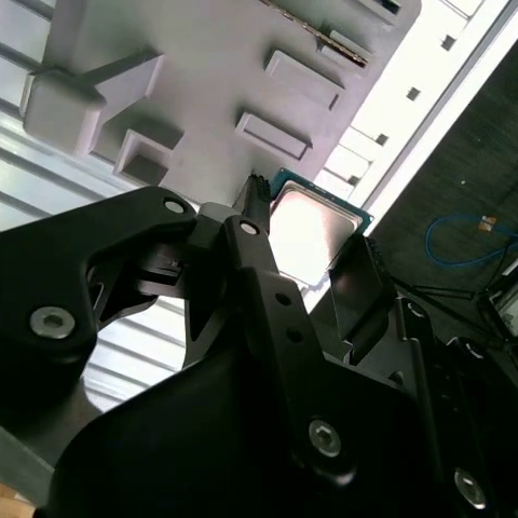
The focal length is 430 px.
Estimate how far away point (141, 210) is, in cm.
10.0
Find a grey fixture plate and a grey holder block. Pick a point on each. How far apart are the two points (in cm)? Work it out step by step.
Grey fixture plate: at (219, 43), depth ≈ 29.6 cm
Grey holder block: at (284, 69), depth ≈ 29.5 cm
Gap across the image ≈ 4.9 cm
Depth gap = 29.6 - 29.5 = 0.1 cm
Total distance = sqrt(gap across the image^2 + depth gap^2) = sqrt(4.9^2 + 0.1^2) = 4.9 cm
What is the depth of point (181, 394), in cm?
6.8
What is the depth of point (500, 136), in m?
1.173
